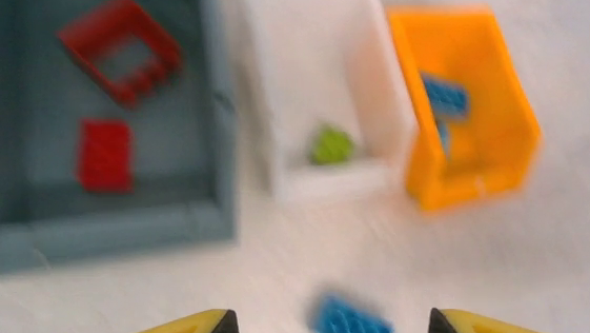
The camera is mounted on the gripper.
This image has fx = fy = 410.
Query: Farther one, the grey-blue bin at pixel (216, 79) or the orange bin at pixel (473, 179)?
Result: the orange bin
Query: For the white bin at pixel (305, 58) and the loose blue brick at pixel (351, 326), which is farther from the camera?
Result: the white bin
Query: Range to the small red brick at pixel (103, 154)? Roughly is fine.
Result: 304 millimeters
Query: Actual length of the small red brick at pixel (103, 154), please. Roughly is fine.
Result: 55 millimeters
